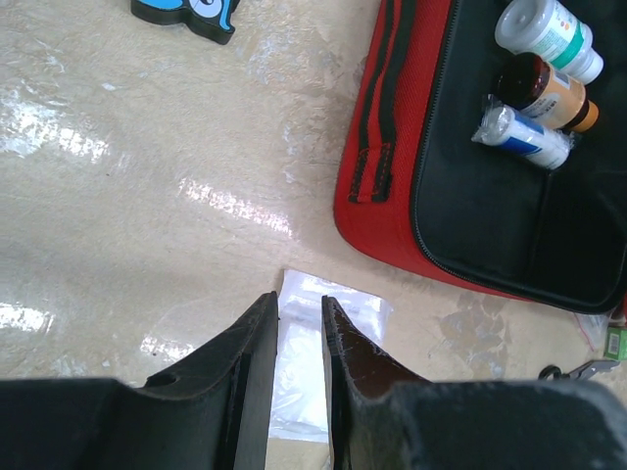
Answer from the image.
Projected onto the approach axis, the distance from the fingertips to the brown bottle near (550, 97) comes to 19.7 centimetres.
The gap from the gripper tips to the green label near (569, 54) is around 31.7 centimetres.
To line up with the brown bottle near (550, 97), the gripper must shift right.
